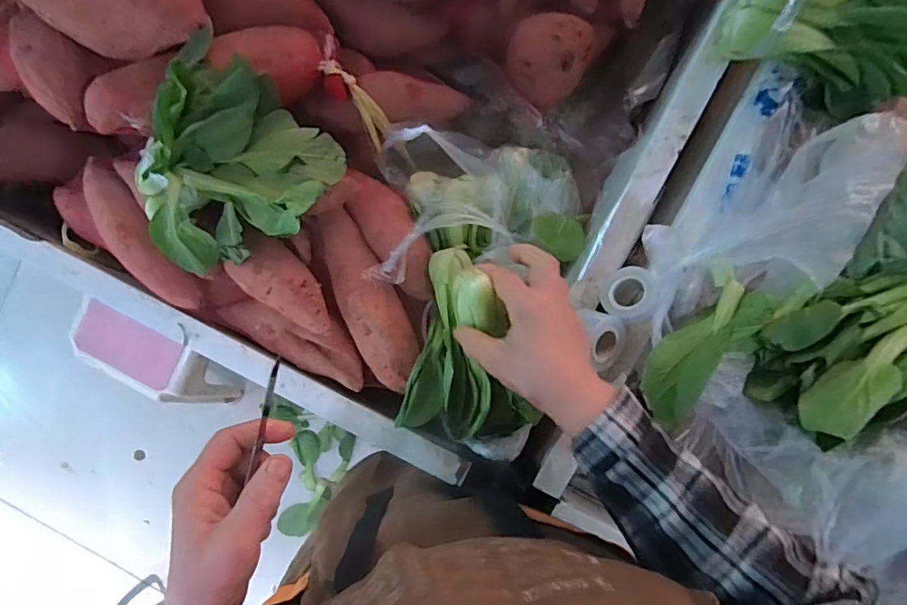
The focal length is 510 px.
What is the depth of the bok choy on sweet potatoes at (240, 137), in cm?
43.9
